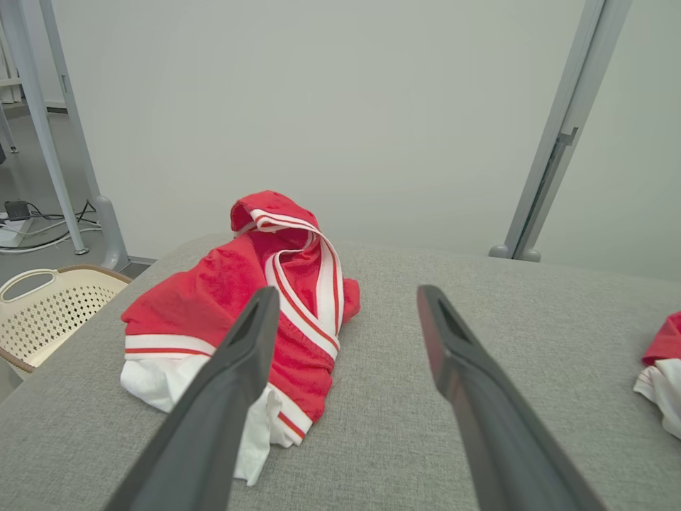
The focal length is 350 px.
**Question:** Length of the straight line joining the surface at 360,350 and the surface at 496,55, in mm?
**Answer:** approx. 593 mm

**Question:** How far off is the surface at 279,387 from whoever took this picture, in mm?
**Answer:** approx. 223 mm

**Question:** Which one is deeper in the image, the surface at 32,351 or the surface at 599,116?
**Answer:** the surface at 32,351

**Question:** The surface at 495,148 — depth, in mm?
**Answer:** approx. 679 mm

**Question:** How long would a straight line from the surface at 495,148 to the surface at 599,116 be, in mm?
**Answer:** approx. 189 mm

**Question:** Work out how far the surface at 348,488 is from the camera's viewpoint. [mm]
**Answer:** approx. 196 mm

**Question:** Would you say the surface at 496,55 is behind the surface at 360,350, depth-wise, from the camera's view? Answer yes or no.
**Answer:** yes

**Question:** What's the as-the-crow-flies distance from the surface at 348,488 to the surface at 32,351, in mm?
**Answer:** approx. 852 mm

